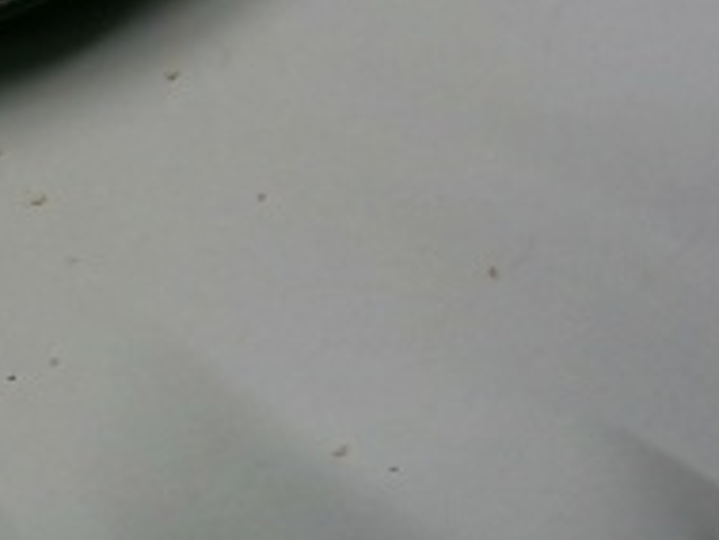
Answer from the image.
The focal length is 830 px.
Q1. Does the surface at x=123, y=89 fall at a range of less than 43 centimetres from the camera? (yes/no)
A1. yes

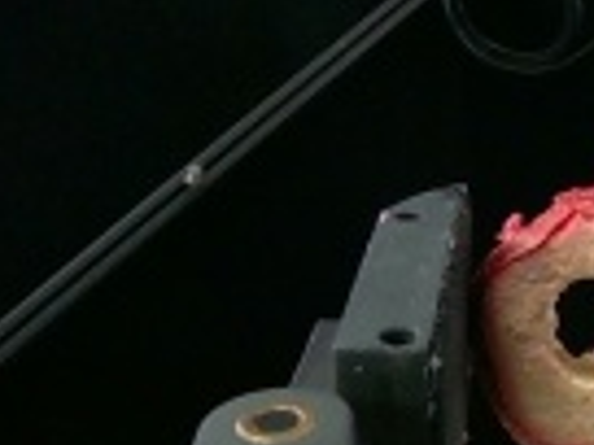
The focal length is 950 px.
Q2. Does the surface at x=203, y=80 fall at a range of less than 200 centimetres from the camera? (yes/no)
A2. yes

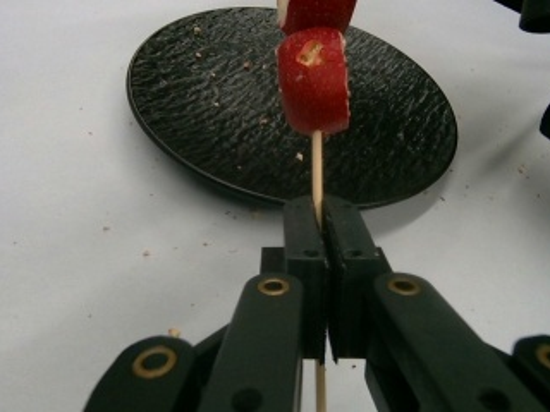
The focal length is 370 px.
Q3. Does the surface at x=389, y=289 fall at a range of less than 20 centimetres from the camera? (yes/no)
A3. yes

